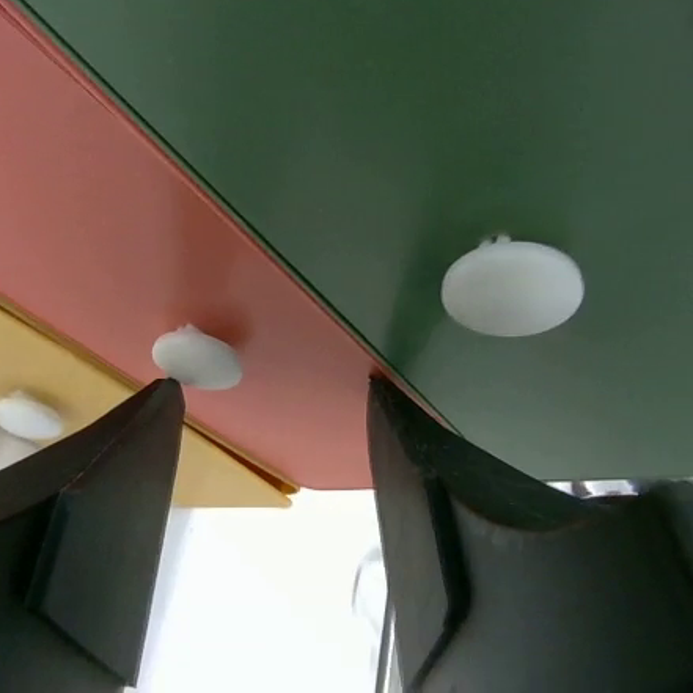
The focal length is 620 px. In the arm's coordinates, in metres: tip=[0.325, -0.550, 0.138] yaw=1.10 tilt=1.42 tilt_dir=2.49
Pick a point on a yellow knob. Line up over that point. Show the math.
Yellow knob: pixel (24, 414)
Where the gripper would land: (268, 393)
Offset right in the picture ≈ -0.022 m
Offset up in the picture ≈ 0.006 m (measured in the arm's xy plane; from this camera angle, the point appears below the landing spot)
Picture right, in the arm's axes = (cos(yaw), sin(yaw)) = (cos(1.10), sin(1.10)) = (0.454, 0.891)
Picture up, in the arm's axes = (-sin(yaw), cos(yaw)) = (-0.891, 0.454)
Move = offset right * picture right + offset up * picture up = -0.022 * (0.454, 0.891) + 0.006 * (-0.891, 0.454) = (-0.015, -0.017) m
New position = tip + move = (0.325, -0.550) + (-0.015, -0.017) = (0.310, -0.567) m
Distance to move = sqrt((-0.015)^2 + (-0.017)^2) = 0.023 m
Lined up to begin with (within 0.02 m)? 0.023 >= 0.02, so no
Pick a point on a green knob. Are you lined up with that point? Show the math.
Green knob: pixel (511, 288)
Where the gripper would land: (268, 393)
Offset right in the picture ≈ -0.021 m (measured in the arm's xy plane; from this camera angle, the point appears right of the landing spot)
Offset up in the picture ≈ -0.005 m (measured in the arm's xy plane; from this camera angle, the point appears above the landing spot)
Picture right, in the arm's axes = (cos(yaw), sin(yaw)) = (cos(1.10), sin(1.10)) = (0.454, 0.891)
Picture up, in the arm's axes = (-sin(yaw), cos(yaw)) = (-0.891, 0.454)
Move = offset right * picture right + offset up * picture up = -0.021 * (0.454, 0.891) + (-0.005) * (-0.891, 0.454) = (-0.005, -0.021) m
New position = tip + move = (0.325, -0.550) + (-0.005, -0.021) = (0.320, -0.571) m
Distance to move = sqrt((-0.005)^2 + (-0.021)^2) = 0.022 m
Lined up (within 0.02 m)? 0.022 >= 0.02, so no
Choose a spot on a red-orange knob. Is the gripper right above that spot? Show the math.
Red-orange knob: pixel (197, 357)
Where the gripper would land: (268, 393)
Offset right in the picture ≈ -0.021 m
Offset up in the picture ≈ 0.003 m
Picture right, in the arm's axes = (cos(yaw), sin(yaw)) = (cos(1.10), sin(1.10)) = (0.454, 0.891)
Picture up, in the arm's axes = (-sin(yaw), cos(yaw)) = (-0.891, 0.454)
Move = offset right * picture right + offset up * picture up = -0.021 * (0.454, 0.891) + 0.003 * (-0.891, 0.454) = (-0.012, -0.017) m
New position = tip + move = (0.325, -0.550) + (-0.012, -0.017) = (0.313, -0.567) m
Distance to move = sqrt((-0.012)^2 + (-0.017)^2) = 0.021 m
Lined up (within 0.02 m)? 0.021 >= 0.02, so no
